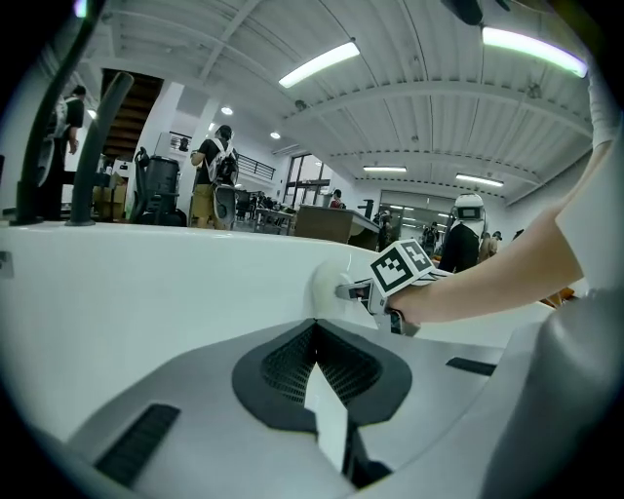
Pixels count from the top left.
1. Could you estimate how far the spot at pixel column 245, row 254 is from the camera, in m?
That's 0.201 meters.
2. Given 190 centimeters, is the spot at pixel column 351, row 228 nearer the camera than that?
Yes
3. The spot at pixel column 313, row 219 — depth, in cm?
102.0 centimeters, roughly.
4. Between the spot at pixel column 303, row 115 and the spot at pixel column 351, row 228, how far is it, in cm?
About 299.8 centimeters apart.
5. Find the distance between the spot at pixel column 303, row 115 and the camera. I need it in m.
About 2.347 meters.
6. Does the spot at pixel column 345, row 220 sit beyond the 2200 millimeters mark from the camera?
No
